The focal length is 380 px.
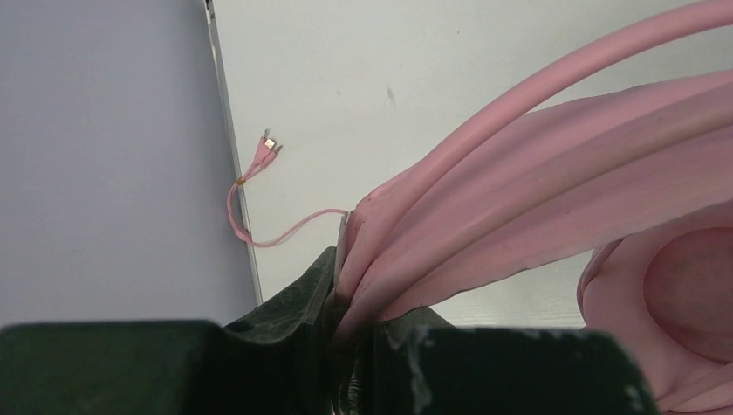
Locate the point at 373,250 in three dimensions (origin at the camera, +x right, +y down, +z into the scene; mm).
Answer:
(2, 11, 96)

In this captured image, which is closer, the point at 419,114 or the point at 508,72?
the point at 508,72

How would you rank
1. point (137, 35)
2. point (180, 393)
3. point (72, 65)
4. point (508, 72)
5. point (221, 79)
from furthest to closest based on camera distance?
point (221, 79), point (137, 35), point (72, 65), point (508, 72), point (180, 393)

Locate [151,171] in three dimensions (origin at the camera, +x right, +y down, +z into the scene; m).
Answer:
(-0.289, -0.048, 0.509)

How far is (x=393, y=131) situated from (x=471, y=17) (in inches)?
6.03

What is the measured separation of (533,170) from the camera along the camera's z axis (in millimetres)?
81

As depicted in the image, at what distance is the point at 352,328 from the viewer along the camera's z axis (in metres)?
0.09

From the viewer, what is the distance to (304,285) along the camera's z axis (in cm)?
10.3

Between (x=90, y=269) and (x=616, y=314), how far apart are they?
19.33 inches

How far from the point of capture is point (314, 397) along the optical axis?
0.262 ft

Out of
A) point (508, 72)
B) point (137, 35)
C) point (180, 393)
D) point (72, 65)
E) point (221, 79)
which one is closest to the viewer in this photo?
point (180, 393)

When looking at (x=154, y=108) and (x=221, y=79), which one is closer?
(x=154, y=108)

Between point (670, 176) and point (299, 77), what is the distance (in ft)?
1.69

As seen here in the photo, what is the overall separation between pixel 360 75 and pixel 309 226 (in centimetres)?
21.4

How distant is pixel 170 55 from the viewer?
0.57 meters

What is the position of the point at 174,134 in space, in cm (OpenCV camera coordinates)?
(-27.9, -10.5, 55.2)

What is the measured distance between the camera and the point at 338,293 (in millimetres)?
99

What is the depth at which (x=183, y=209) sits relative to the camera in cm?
54.1

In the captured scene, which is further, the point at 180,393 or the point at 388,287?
the point at 388,287

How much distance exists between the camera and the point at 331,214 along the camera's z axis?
0.52 metres

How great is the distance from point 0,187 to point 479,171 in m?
0.47

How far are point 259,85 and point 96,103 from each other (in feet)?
0.68

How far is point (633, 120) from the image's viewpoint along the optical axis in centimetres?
7.5
